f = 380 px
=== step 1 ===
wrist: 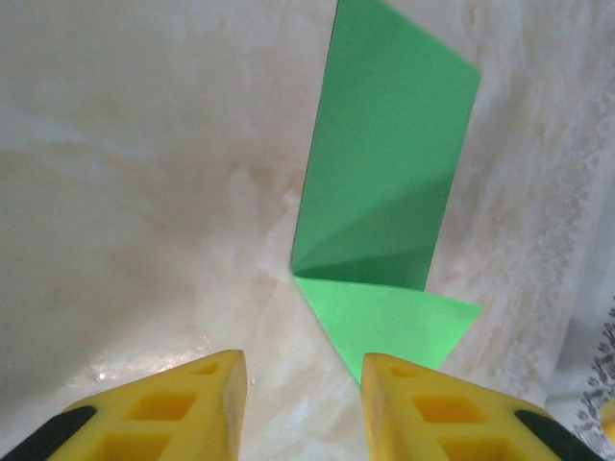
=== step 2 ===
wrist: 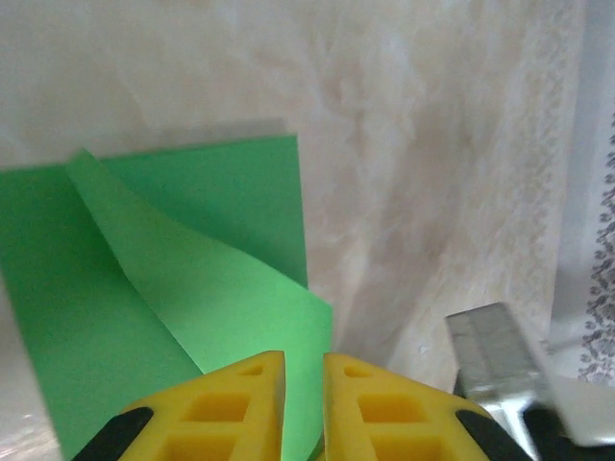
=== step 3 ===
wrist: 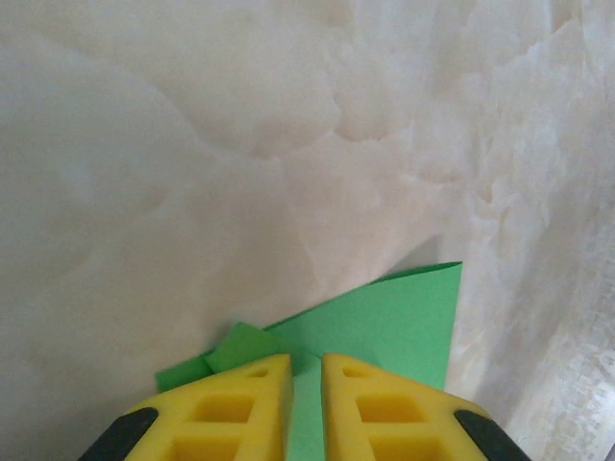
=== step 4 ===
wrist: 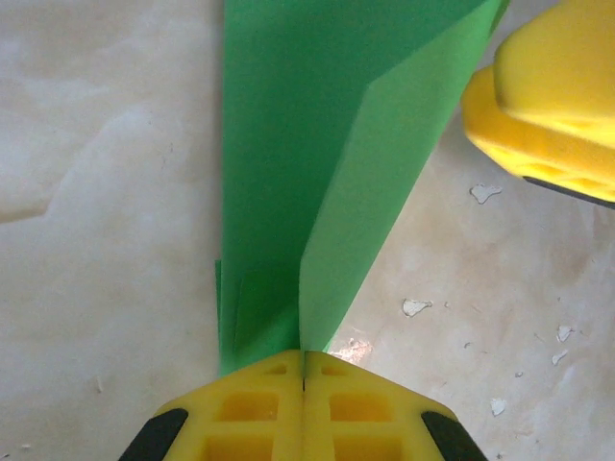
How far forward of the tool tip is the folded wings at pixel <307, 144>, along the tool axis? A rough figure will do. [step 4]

approx. 3 centimeters

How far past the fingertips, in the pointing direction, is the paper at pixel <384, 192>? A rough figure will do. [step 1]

approx. 9 centimeters

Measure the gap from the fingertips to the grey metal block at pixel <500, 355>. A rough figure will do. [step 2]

approx. 7 centimeters

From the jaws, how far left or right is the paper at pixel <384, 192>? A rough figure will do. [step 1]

3 centimeters to the right

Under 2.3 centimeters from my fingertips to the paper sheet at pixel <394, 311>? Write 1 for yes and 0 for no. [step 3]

0

